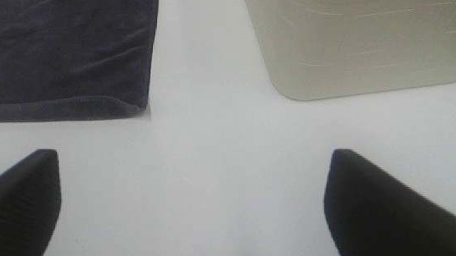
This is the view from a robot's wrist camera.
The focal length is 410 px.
the dark charcoal towel near 42,26 from gripper fingertips: 0.440 metres
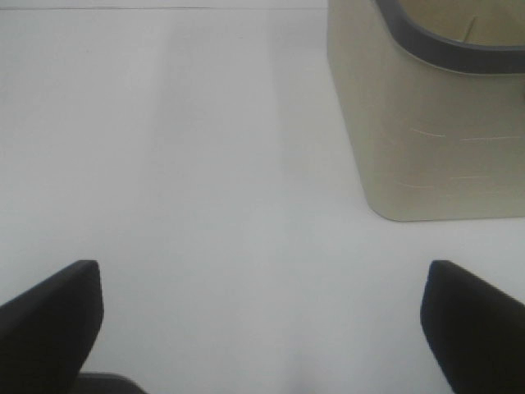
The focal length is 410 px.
the beige bin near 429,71 from gripper fingertips: 0.207 metres
